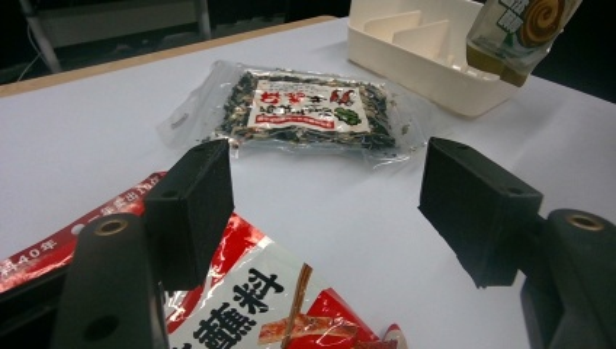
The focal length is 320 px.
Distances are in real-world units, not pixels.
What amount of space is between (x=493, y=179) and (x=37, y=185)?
30.5cm

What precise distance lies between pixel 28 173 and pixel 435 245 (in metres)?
0.324

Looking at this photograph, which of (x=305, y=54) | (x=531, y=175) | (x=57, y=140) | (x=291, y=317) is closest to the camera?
(x=291, y=317)

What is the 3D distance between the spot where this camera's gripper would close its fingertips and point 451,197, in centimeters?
4.2

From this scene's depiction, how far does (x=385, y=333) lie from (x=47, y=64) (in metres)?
1.785

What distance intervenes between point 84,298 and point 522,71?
0.322 meters

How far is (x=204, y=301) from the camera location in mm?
184

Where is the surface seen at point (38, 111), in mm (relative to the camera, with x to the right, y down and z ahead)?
(-272, -64, 315)

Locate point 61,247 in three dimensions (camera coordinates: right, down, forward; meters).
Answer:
(-0.152, 0.045, 0.193)

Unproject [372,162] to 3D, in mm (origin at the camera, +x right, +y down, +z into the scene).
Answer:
(58, -12, 285)

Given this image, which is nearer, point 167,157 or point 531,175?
point 167,157

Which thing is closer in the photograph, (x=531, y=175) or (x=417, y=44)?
(x=531, y=175)

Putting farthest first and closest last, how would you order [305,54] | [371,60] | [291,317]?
[305,54] → [371,60] → [291,317]

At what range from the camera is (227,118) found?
311mm

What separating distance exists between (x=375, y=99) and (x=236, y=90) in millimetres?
158

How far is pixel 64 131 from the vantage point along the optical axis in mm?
295

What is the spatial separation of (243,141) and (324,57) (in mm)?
258

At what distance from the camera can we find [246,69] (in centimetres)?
39.5

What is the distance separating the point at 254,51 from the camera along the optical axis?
1.547ft

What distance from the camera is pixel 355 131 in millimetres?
304

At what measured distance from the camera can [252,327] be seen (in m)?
0.172

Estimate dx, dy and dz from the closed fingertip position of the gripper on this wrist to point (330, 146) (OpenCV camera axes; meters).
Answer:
(0.016, -0.021, 0.179)

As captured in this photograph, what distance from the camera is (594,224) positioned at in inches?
2.68

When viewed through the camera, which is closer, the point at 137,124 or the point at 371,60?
the point at 137,124

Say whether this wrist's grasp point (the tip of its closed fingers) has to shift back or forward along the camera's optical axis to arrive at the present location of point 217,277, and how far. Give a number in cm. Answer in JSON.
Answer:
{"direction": "forward", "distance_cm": 8.8}

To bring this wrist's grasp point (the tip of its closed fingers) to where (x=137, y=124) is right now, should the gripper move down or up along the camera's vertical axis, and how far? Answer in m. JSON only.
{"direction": "up", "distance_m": 0.046}

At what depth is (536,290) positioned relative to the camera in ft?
0.231
